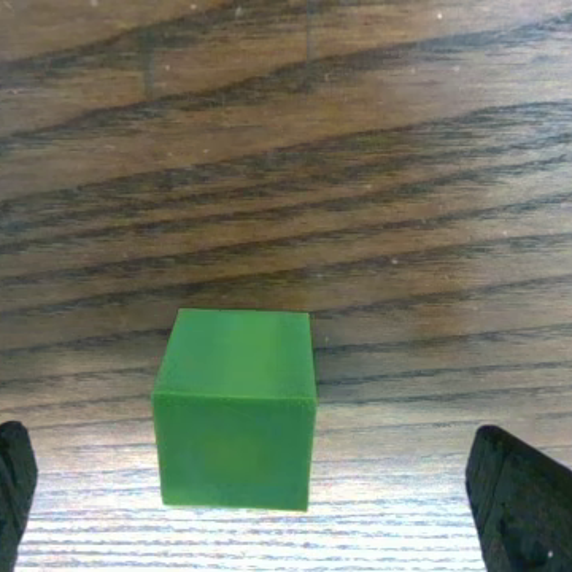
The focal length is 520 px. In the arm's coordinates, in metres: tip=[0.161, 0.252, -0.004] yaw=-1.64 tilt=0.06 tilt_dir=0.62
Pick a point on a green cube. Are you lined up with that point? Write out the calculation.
Green cube: pixel (235, 380)
Spot straight below the gripper: (254, 451)
Gap right in the image ≈ -0.003 m
Gap up in the image ≈ 0.021 m
Image right, in the arm's axes = (cos(yaw), sin(yaw)) = (cos(-1.64), sin(-1.64)) = (-0.069, -0.998)
Image up, in the arm's axes = (-sin(yaw), cos(yaw)) = (0.998, -0.069)
Move = gap right × image right + gap up × image up = -0.003 × (-0.069, -0.998) + 0.021 × (0.998, -0.069) = (0.021, 0.002) m
New position = tip + move = (0.161, 0.252) + (0.021, 0.002) = (0.182, 0.254) m
Length of the move = √(0.021² + 0.002²) = 0.021 m
Lined up (within 0.02 m)? 0.021 ≥ 0.02, so no
